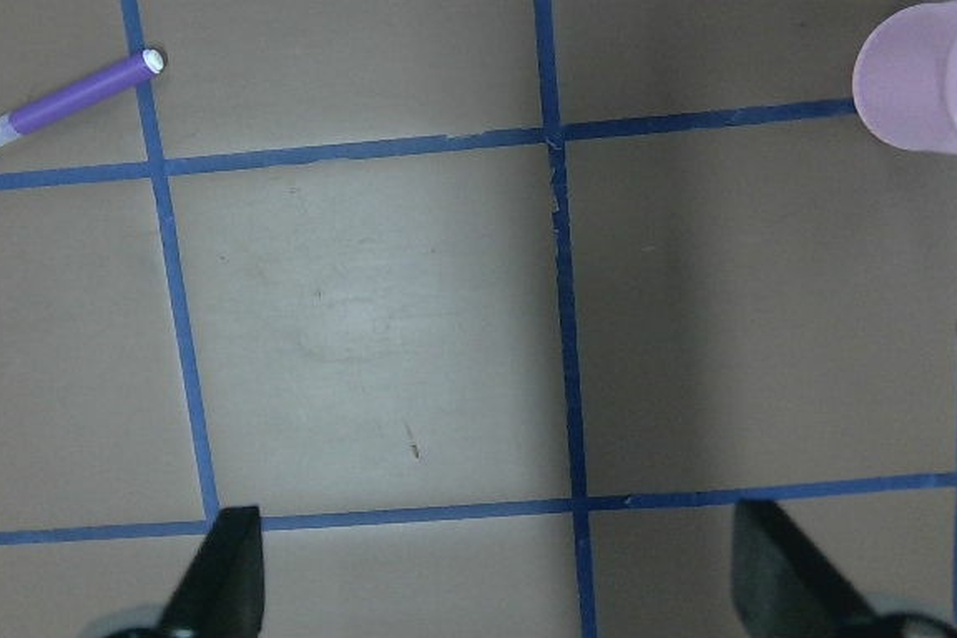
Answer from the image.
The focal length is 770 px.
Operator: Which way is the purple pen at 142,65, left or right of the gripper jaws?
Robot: Easy: left.
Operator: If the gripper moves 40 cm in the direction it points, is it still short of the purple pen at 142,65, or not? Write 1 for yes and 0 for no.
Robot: 0
